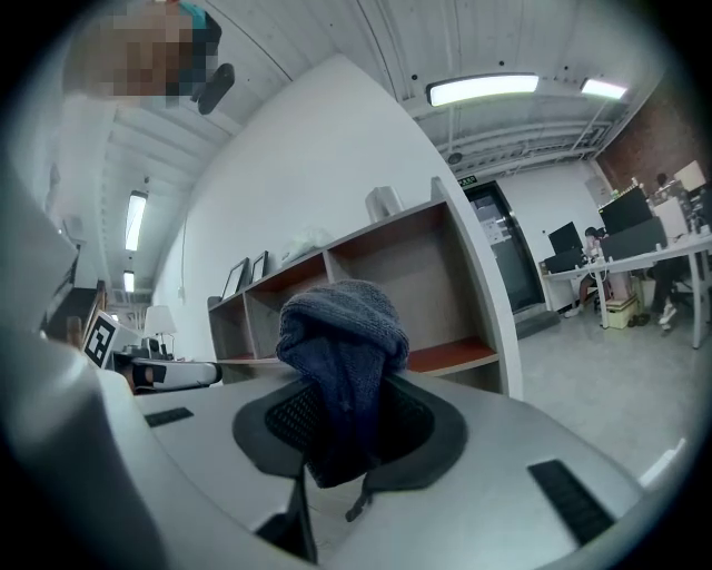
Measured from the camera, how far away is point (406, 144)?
0.418 metres

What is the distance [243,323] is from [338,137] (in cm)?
85.8

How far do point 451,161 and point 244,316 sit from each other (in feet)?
10.009

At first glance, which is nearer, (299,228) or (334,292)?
(334,292)

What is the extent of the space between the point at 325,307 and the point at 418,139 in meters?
0.590

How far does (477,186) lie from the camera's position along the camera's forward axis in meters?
2.426

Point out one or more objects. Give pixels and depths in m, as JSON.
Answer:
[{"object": "cloth", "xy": [339, 334], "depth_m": 0.088}, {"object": "shelf", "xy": [424, 277], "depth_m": 0.387}]

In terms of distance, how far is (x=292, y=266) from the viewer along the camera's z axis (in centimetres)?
37.7

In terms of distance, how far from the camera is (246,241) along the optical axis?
683 mm

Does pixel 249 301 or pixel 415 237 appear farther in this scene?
pixel 249 301

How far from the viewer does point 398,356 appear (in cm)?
9.0

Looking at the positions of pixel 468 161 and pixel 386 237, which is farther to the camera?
pixel 468 161

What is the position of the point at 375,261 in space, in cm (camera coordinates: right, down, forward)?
(5.2, -5.7, 44.1)

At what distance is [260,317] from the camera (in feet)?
1.562

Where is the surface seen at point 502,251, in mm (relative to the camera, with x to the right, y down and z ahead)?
(2377, -511, 2198)

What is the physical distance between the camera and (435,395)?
6.1cm

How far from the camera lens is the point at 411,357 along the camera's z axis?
13.44 inches

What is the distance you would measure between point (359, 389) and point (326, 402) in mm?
22
